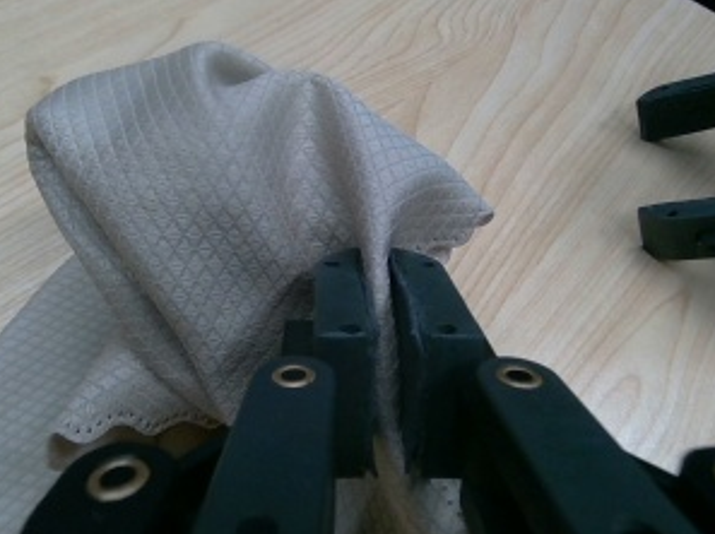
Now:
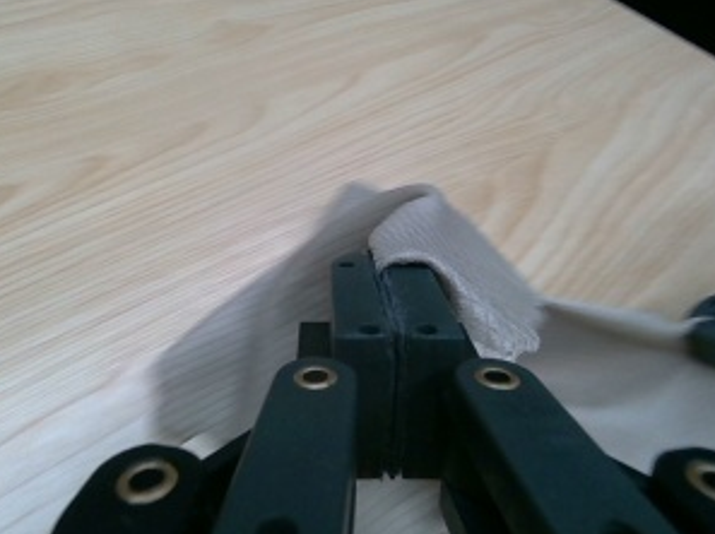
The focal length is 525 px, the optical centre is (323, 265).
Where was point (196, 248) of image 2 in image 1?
out of view
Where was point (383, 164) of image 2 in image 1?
hidden
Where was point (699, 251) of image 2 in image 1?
[602, 201]
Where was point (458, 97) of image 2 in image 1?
[314, 36]
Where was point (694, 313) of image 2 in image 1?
moved
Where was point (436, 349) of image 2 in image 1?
on the gripper
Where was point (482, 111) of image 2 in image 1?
[345, 52]
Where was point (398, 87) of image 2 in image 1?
[237, 31]
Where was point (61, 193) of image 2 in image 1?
out of view
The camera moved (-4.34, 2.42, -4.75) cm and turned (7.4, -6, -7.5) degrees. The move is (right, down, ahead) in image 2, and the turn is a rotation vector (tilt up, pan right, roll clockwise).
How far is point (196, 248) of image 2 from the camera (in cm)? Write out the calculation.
Match in image 1: out of view, so can't triangulate
Depth ≈ 20.1 cm
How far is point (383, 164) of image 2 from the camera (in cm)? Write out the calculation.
Match in image 1: hidden, so can't triangulate
Depth ≈ 25.0 cm
